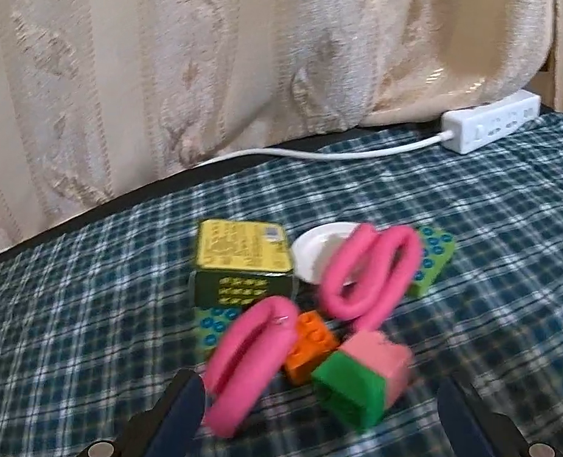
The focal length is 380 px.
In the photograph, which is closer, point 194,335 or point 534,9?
point 194,335

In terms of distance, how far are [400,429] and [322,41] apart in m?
0.334

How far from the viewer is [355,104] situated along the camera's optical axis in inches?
15.68

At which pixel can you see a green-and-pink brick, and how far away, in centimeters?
[367,380], 16.1 centimeters

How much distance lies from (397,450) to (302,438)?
5.0cm

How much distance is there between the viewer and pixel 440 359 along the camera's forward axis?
0.191 meters

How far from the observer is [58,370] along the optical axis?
0.804 ft

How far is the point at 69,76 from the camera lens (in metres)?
0.350

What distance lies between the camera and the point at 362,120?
433 mm

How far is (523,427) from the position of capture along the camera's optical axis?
0.143m

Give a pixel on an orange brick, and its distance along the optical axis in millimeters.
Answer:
(312,343), 201 millimeters

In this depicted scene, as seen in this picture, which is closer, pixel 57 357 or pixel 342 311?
pixel 342 311

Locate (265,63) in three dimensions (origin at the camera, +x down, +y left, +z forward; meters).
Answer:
(-0.171, 0.019, 0.363)

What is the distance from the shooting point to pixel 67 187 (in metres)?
0.430

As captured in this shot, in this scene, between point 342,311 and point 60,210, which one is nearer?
point 342,311

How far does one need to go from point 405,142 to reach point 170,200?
283 millimetres

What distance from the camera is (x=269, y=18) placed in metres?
0.326

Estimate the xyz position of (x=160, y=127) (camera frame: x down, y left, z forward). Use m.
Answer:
(-0.119, 0.140, 0.411)

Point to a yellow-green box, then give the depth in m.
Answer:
(245, 258), 0.236 m

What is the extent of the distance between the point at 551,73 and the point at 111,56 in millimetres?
610

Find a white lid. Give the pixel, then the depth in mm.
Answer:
[318,246], 267 mm
